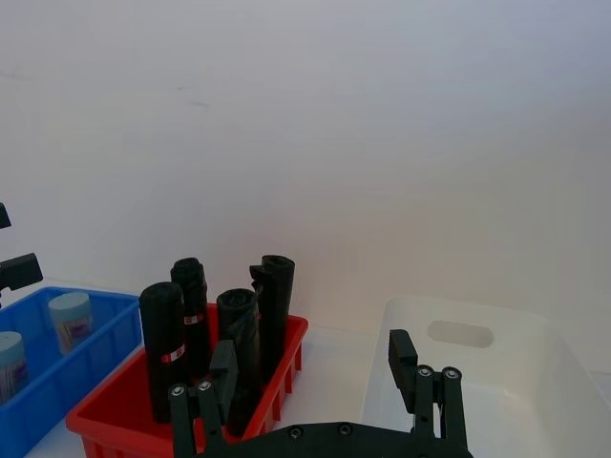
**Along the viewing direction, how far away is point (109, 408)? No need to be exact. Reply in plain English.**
The depth is 39 cm.

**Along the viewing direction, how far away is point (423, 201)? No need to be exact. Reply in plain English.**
The depth is 51 cm.

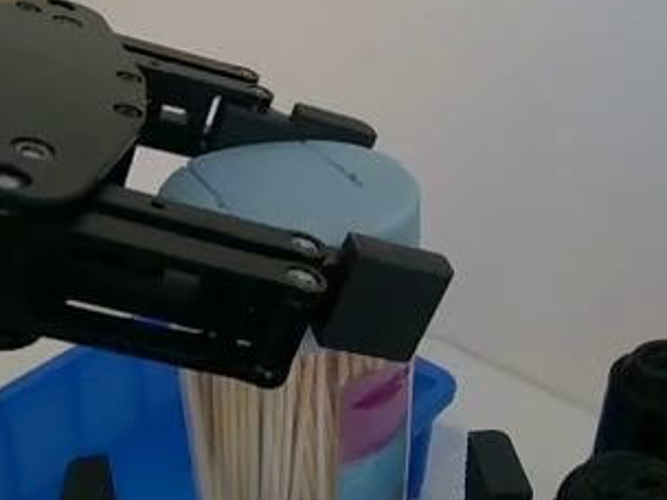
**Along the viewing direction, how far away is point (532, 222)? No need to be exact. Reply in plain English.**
The depth is 54 cm.

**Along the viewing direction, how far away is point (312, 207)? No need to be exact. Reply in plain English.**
The depth is 16 cm.

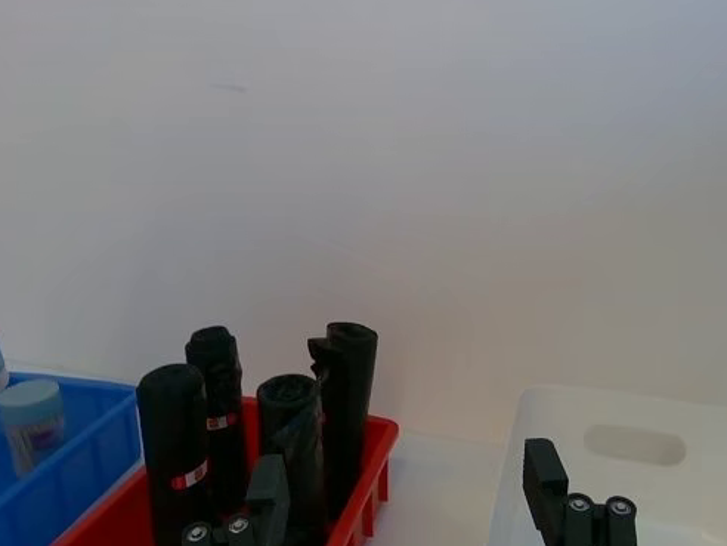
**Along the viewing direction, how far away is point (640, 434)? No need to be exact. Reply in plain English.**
The depth is 46 cm.

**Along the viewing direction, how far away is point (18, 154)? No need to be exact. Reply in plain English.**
The depth is 69 cm.

